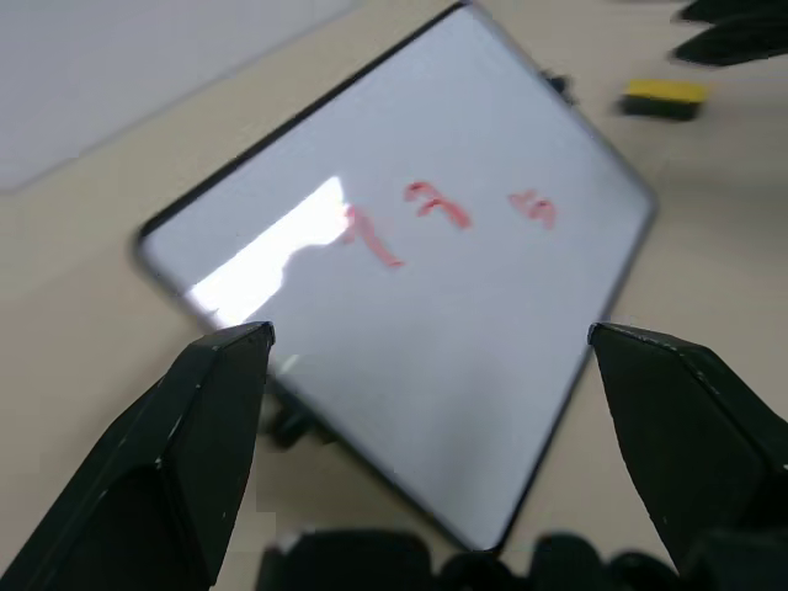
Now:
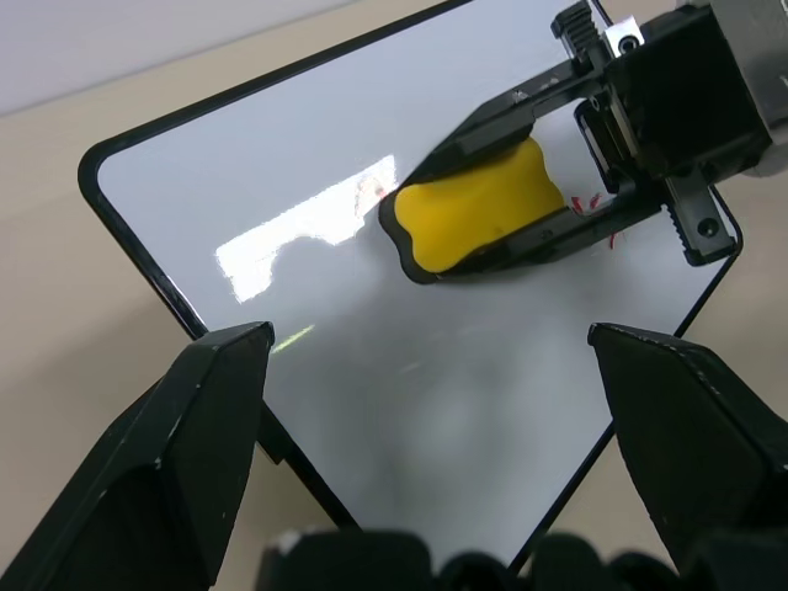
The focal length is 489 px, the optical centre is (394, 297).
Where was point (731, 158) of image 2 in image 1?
moved
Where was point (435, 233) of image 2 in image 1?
moved
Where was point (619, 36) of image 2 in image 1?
moved
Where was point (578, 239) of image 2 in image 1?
moved
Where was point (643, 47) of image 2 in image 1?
moved
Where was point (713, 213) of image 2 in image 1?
moved
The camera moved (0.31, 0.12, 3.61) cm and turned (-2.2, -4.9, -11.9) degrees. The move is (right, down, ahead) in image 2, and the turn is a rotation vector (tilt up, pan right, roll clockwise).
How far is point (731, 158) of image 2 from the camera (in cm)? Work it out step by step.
In image 1: it moved, so can't triangulate
Estimated depth ≈ 13.3 cm
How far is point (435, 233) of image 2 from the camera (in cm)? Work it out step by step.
In image 1: it moved, so can't triangulate
Estimated depth ≈ 15.4 cm
